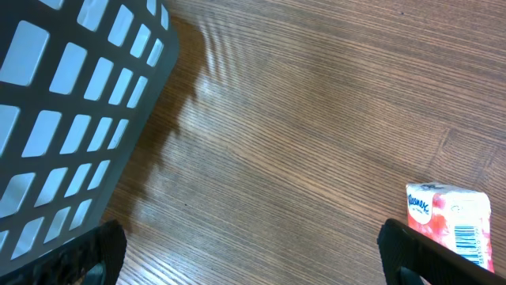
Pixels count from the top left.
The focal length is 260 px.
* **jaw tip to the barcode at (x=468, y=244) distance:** 0.153 metres.
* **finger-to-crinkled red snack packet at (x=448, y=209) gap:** 0.143 metres.
